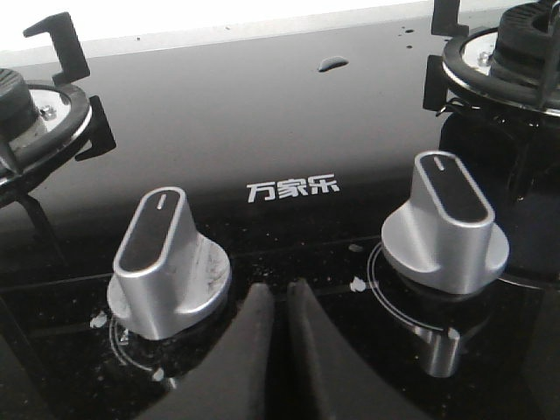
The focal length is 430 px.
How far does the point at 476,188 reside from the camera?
0.14m

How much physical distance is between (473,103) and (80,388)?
25.8 cm

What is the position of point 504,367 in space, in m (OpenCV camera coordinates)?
(0.068, 0.053, 0.133)

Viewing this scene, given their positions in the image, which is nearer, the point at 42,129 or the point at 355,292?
the point at 355,292

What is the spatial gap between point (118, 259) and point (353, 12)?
458 millimetres

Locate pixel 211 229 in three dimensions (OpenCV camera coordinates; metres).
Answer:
(-0.032, 0.017, 0.201)

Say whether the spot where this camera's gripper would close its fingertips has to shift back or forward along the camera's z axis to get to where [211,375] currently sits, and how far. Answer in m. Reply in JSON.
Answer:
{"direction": "back", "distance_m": 0.045}

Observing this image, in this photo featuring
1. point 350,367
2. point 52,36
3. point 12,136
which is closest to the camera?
point 350,367

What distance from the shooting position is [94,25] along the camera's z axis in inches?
19.82

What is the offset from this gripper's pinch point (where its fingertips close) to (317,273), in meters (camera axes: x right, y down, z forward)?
(0.015, -0.001, 0.056)

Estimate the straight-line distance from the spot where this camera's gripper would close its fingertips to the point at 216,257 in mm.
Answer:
49

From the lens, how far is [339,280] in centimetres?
16.8

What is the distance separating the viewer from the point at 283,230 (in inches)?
7.68

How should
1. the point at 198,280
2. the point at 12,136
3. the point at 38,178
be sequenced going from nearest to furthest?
the point at 198,280, the point at 38,178, the point at 12,136

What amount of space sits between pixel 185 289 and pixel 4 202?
158mm

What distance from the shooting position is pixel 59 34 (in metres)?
0.33

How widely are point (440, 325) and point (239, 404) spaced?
105 mm

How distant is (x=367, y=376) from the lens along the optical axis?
0.07 meters

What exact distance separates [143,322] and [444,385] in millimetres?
93

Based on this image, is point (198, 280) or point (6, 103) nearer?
point (198, 280)

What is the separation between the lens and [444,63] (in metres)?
0.32

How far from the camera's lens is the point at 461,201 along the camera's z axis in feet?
0.45

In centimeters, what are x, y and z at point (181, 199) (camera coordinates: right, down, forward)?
(-3.5, 0.3, 15.1)

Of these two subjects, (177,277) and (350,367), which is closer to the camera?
(350,367)

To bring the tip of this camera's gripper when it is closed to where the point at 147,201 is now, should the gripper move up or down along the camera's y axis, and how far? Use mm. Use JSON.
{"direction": "up", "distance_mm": 30}

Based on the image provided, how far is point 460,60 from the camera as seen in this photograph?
0.31m

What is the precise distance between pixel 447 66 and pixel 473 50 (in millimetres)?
37
